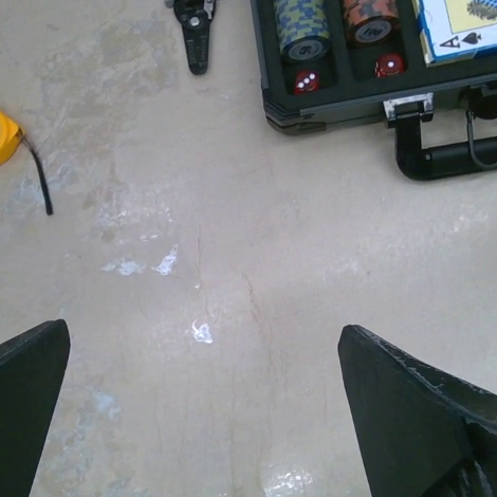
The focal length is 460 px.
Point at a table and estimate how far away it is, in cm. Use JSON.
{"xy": [195, 234], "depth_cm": 40.8}
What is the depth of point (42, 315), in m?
0.42
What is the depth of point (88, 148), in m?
0.43
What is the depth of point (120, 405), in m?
0.41
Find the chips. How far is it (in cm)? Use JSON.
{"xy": [301, 21], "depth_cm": 34.0}
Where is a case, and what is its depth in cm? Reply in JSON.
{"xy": [344, 100], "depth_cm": 34.5}
